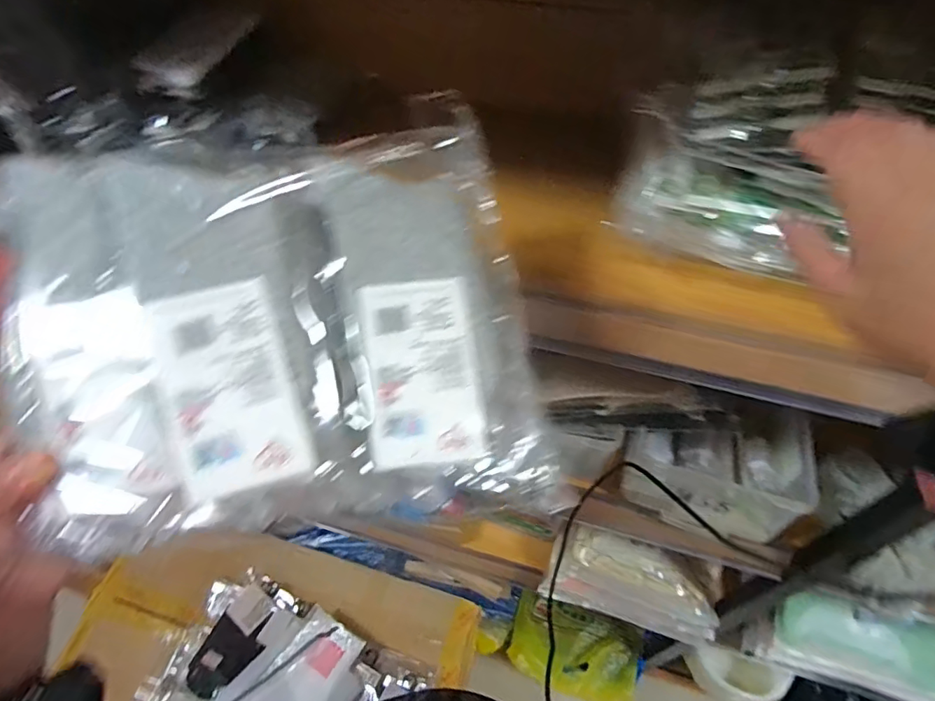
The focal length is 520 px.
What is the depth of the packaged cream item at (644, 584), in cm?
89.9
